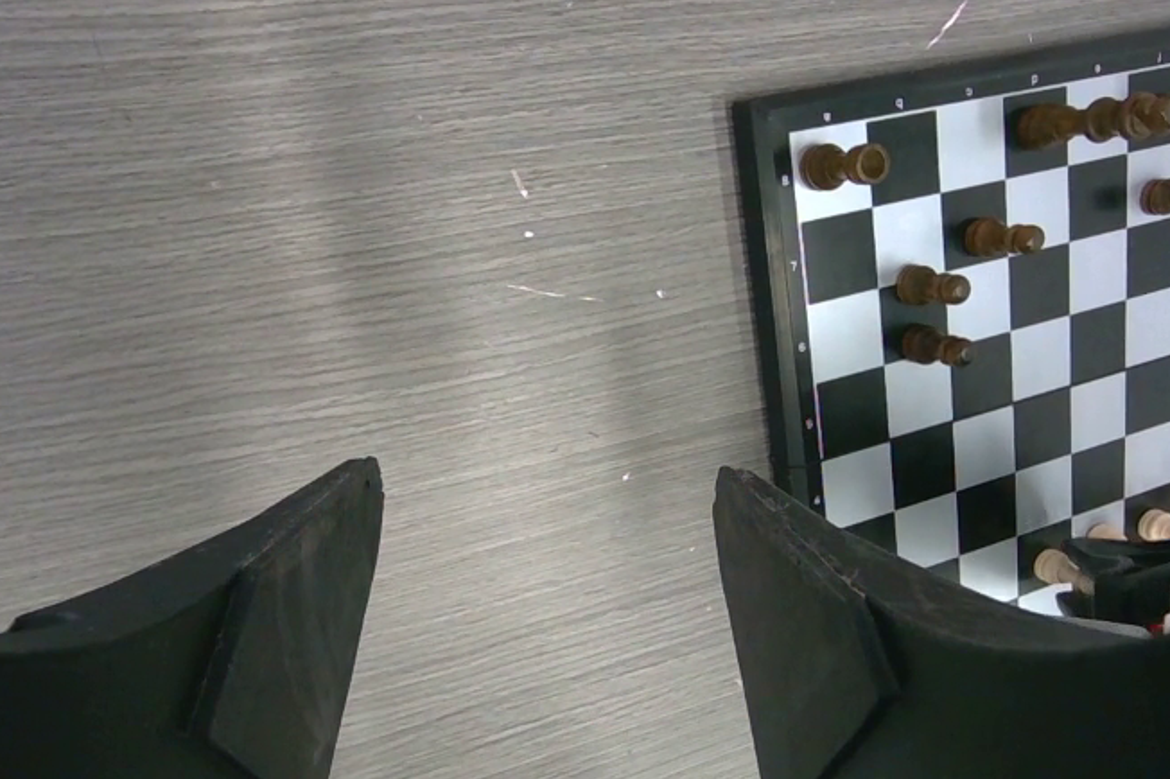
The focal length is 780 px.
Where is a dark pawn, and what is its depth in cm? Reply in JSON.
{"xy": [925, 286], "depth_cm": 29.6}
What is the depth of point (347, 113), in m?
0.254
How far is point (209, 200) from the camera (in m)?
0.249
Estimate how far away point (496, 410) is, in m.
0.289
